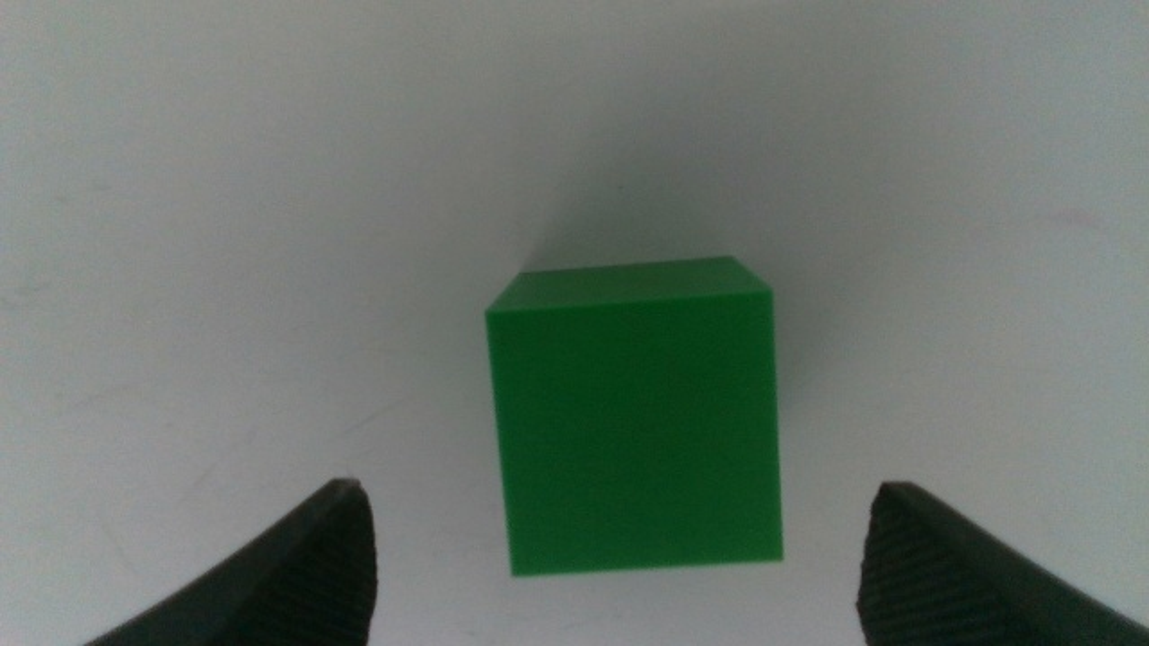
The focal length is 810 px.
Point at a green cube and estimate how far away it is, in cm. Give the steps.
Location: (632, 343)
Edge pixels: (498, 423), (774, 407)
Size in pixels = sqrt((774 - 498)^2 + (423 - 407)^2) = 276 px
Actual size: about 4.8 cm
Depth = focal length * actual size / size in pixels = 810 * 4.8 / 276 = 14.1 cm
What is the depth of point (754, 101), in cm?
17.3
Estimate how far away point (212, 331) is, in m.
0.188
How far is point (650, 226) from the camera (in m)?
0.180
